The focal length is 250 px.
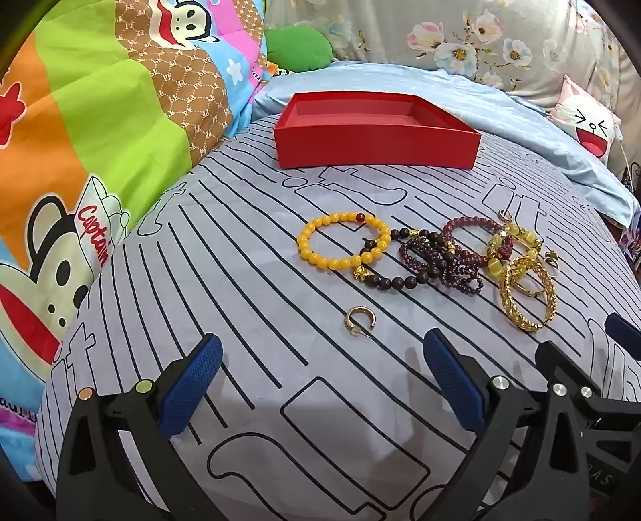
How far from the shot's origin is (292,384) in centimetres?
11.5

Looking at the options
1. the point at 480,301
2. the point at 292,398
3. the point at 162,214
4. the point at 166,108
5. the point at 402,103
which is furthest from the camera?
the point at 402,103

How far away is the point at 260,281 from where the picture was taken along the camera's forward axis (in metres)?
0.161

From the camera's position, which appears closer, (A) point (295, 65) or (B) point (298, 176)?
(B) point (298, 176)

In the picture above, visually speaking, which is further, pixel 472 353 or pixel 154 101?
pixel 154 101

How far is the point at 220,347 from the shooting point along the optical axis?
11.6 cm

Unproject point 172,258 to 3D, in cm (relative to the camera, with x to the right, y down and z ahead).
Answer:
(-12.3, -0.2, 17.9)

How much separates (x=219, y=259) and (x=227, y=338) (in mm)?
67

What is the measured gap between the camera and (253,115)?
1.523ft

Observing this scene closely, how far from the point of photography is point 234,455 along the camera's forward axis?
87 mm

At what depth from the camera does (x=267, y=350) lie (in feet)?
0.422

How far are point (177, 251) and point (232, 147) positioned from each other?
8.47 inches

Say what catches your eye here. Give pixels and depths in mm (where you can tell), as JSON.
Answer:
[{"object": "striped grey bedsheet", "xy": [200, 249], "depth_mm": 184}, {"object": "small gold ring", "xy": [361, 321]}, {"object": "dark brown bead bracelet", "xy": [393, 273]}]

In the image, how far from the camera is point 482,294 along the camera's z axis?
0.142 metres

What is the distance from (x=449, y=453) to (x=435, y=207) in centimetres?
19.3

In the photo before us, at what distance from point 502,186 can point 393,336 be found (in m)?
0.248

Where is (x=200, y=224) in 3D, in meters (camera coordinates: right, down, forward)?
(-0.109, -0.033, 0.204)

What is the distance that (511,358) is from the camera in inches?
4.28
